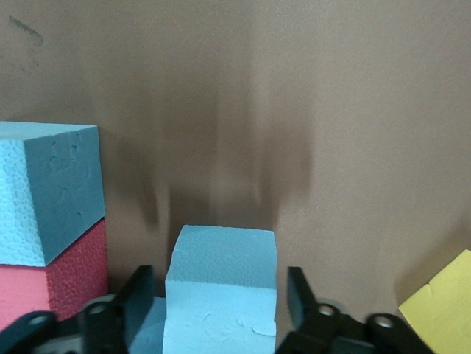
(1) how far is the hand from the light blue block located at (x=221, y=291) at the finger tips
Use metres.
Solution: Something like 0.034 m.
